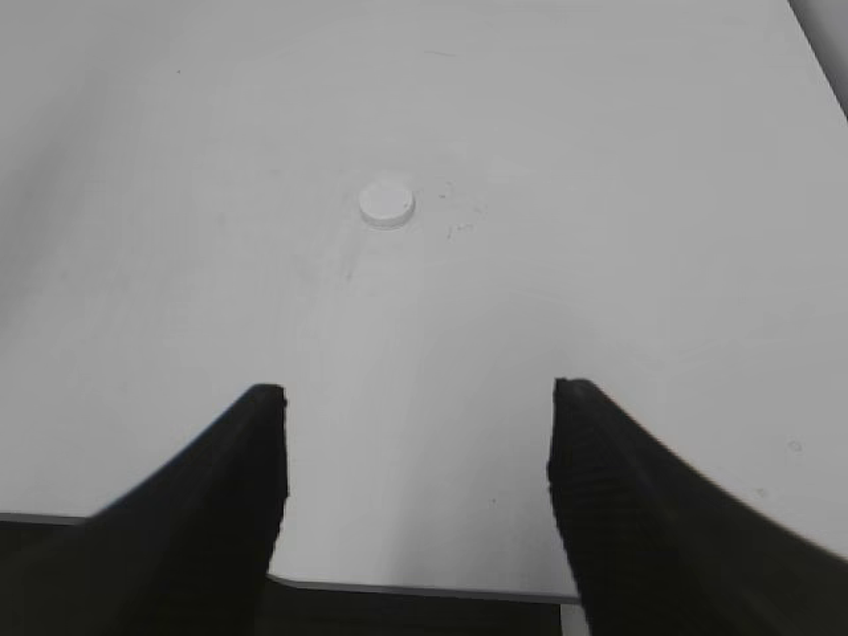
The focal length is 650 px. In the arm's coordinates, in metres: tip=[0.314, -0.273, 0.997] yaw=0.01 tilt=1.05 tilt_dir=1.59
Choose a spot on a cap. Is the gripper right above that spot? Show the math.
Cap: pixel (386, 204)
Spot straight below the gripper: (420, 628)
Error right in the image: about -0.019 m
Error up in the image: about 0.266 m
Image right, in the arm's axes = (cos(yaw), sin(yaw)) = (cos(0.01), sin(0.01)) = (1.000, 0.010)
Image up, in the arm's axes = (-sin(yaw), cos(yaw)) = (-0.010, 1.000)
Move = error right * image right + error up * image up = -0.019 * (1.000, 0.010) + 0.266 * (-0.010, 1.000) = (-0.022, 0.266) m
New position = tip + move = (0.314, -0.273) + (-0.022, 0.266) = (0.292, -0.007) m
Length of the move = sqrt((-0.022)^2 + 0.266^2) = 0.267 m
Lined up (within 0.02 m)? 0.267 >= 0.02, so no
